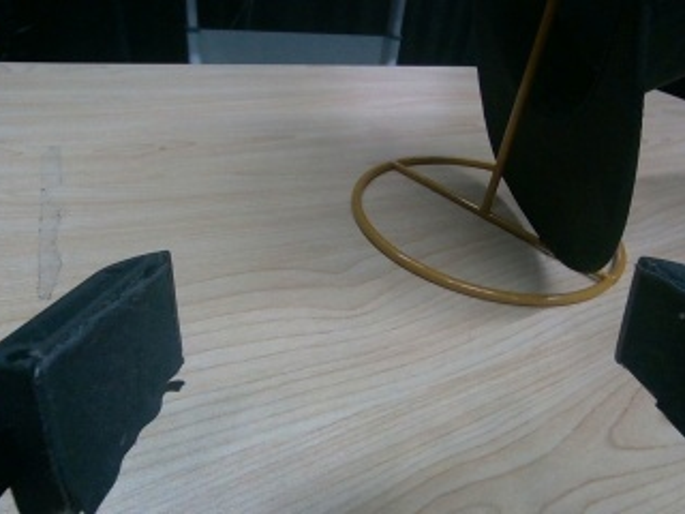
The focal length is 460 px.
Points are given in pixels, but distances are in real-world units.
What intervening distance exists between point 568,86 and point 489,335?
4.89 inches

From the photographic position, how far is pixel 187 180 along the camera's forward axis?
276 mm

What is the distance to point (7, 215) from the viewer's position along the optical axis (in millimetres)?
230

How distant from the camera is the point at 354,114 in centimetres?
39.9

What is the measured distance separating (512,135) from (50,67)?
0.403 meters

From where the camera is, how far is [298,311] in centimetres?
19.6

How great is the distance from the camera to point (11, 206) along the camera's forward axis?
236 millimetres

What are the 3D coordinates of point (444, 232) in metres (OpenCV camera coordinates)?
(0.057, -0.014, 0.257)

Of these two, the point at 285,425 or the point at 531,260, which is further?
the point at 531,260

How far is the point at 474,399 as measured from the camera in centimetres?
16.7

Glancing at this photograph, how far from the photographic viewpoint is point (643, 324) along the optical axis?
0.081 m

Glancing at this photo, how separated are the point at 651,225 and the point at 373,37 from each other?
5.642 feet

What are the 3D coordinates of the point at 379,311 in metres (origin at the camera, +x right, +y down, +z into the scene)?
(0.016, 0.024, 0.201)

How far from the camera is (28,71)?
15.78 inches

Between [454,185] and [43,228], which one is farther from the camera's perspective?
[454,185]

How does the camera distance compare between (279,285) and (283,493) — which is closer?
(283,493)

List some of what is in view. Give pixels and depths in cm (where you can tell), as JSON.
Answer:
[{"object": "ring", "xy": [472, 290]}, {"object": "cap", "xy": [589, 118], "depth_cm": 16.9}]

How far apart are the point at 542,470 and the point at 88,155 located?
0.294 meters
